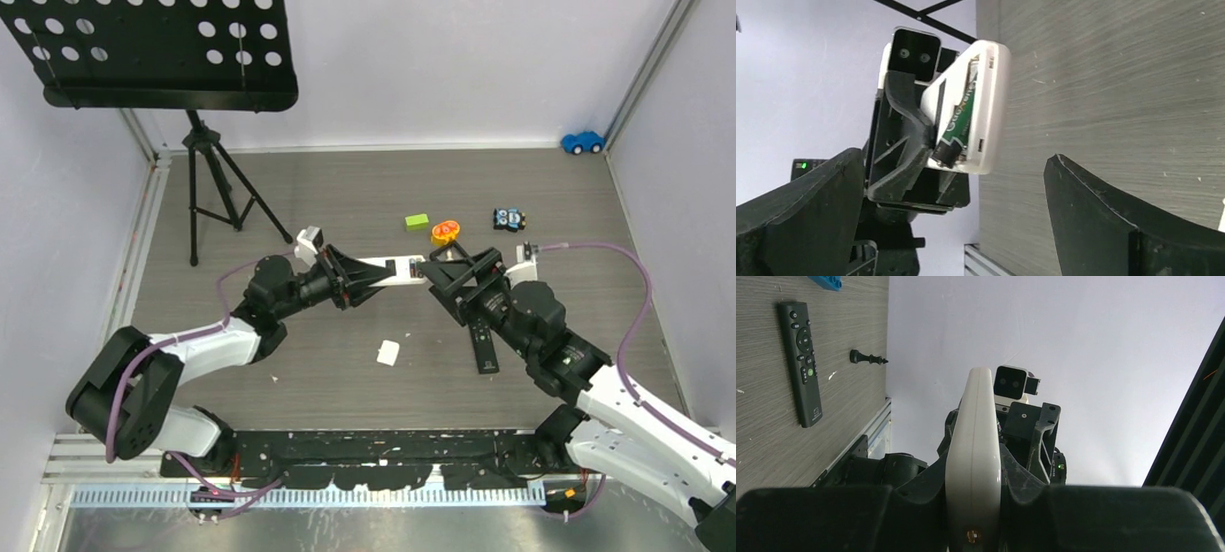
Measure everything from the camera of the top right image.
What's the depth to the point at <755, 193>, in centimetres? approximately 72.1 cm
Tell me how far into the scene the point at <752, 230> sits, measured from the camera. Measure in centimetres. approximately 7.4 cm
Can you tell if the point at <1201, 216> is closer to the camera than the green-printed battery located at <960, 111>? nope
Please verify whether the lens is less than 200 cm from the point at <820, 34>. yep
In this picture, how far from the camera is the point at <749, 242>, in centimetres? approximately 6.9 cm
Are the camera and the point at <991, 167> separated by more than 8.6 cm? yep
